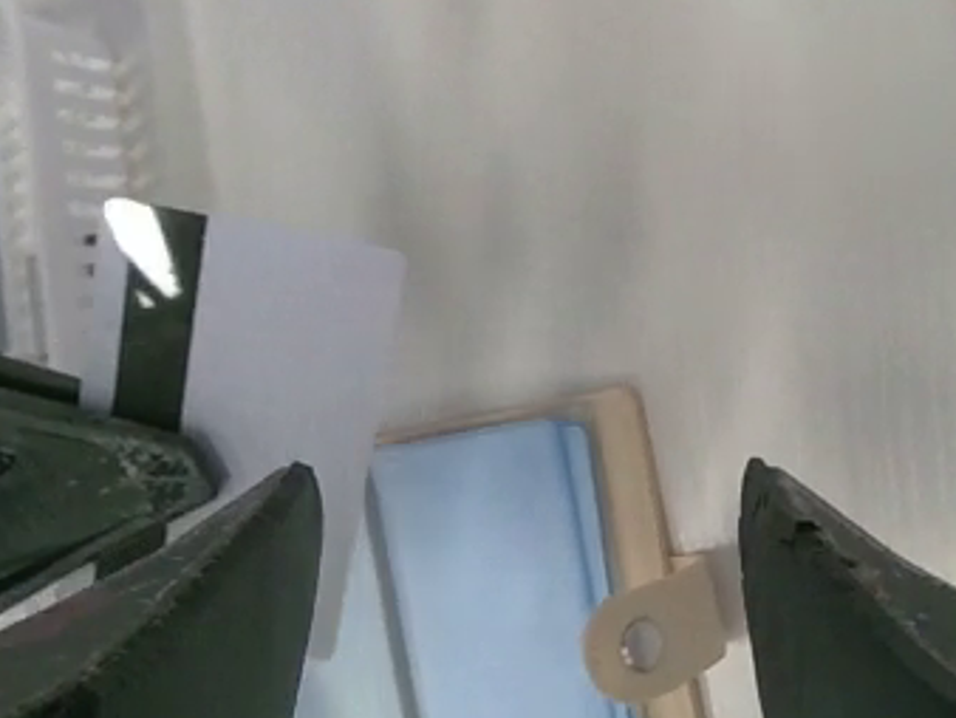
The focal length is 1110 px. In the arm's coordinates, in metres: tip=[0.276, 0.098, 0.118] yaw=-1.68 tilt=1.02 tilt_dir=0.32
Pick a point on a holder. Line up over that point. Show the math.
Holder: at (502, 614)
Going straight down, the gripper lands at: (809, 441)
Error right in the image ≈ -0.077 m
Error up in the image ≈ -0.047 m
Image right, in the arm's axes = (cos(yaw), sin(yaw)) = (cos(-1.68), sin(-1.68)) = (-0.109, -0.994)
Image up, in the arm's axes = (-sin(yaw), cos(yaw)) = (0.994, -0.109)
Move = error right · image right + error up · image up = -0.077 · (-0.109, -0.994) + (-0.047) · (0.994, -0.109) = (-0.038, 0.082) m
Target = tip + move = (0.276, 0.098) + (-0.038, 0.082) = (0.238, 0.180) m
Distance to move = √((-0.038)² + 0.082²) = 0.090 m
Already lined up (within 0.02 m)? 0.090 ≥ 0.02, so no
